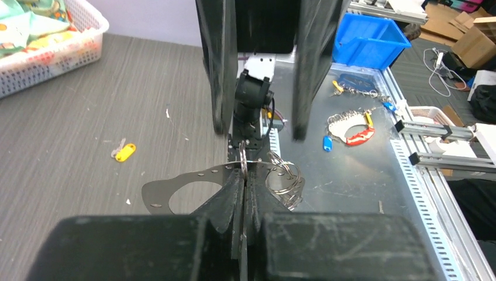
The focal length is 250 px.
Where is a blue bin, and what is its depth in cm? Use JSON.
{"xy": [371, 42], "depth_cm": 81.3}
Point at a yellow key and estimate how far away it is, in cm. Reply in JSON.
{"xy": [128, 149], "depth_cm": 54.5}
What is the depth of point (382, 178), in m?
0.637
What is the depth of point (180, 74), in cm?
70.9
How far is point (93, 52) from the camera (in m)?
0.636
